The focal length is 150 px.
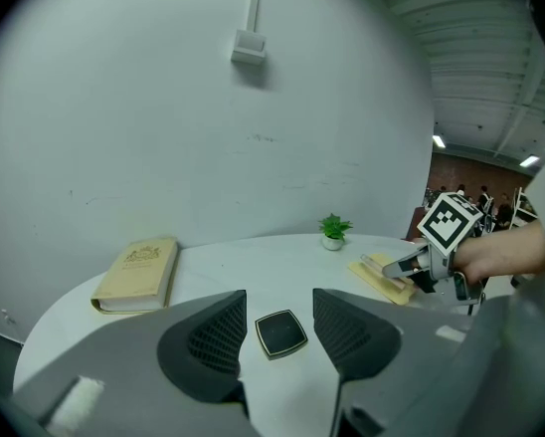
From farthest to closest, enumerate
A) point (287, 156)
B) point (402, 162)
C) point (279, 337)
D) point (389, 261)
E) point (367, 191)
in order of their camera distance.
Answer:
point (402, 162) → point (367, 191) → point (287, 156) → point (389, 261) → point (279, 337)

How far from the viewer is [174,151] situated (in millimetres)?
336

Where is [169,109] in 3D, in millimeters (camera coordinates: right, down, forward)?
(-265, -277, 291)

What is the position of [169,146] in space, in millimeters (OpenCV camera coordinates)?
(-267, -184, 327)

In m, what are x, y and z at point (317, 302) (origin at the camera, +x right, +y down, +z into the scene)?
(0.030, 0.057, 0.091)

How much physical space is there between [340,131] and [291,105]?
23.5cm

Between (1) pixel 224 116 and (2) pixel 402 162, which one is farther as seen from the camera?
(2) pixel 402 162

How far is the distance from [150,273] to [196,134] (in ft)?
1.135

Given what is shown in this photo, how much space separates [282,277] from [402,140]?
1128mm

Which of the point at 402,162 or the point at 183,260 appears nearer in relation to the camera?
the point at 183,260

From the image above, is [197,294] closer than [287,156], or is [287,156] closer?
[197,294]

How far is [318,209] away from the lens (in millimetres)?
595

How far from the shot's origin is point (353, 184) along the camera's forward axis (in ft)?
2.100

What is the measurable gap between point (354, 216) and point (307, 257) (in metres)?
0.466

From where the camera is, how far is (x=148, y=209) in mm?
353

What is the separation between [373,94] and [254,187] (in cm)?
74.7

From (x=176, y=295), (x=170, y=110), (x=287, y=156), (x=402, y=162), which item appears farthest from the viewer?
(x=402, y=162)

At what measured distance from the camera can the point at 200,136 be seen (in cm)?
35.0

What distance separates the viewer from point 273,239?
1.652ft

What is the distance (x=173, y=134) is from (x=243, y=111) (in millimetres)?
196

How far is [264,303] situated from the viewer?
0.874 ft

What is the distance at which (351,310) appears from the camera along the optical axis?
60mm

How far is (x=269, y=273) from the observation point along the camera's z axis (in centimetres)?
34.8
